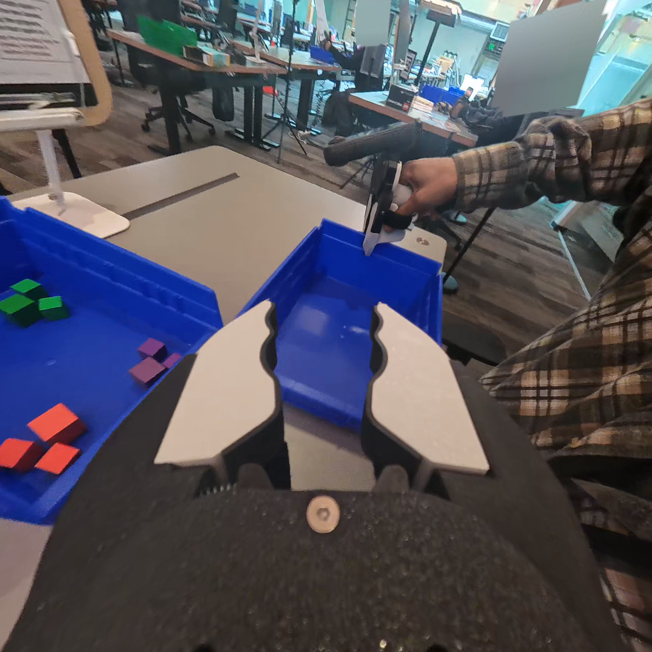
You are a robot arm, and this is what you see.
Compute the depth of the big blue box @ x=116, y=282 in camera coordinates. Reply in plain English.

0.333 m.

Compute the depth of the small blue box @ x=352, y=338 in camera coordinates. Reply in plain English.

0.432 m.

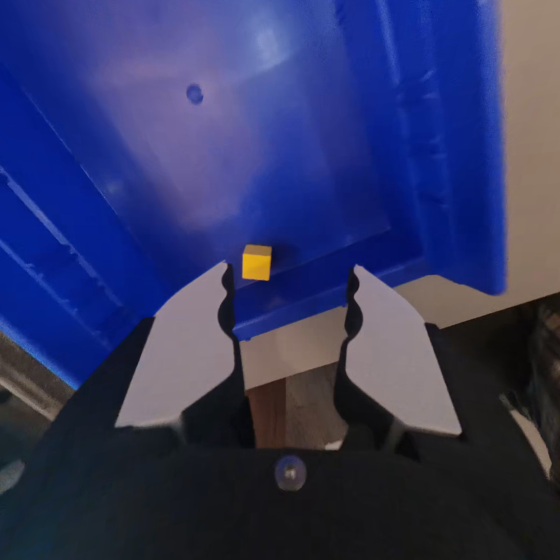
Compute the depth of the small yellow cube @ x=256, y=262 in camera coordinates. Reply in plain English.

0.196 m.

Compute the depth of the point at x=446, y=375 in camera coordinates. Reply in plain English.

0.070 m.

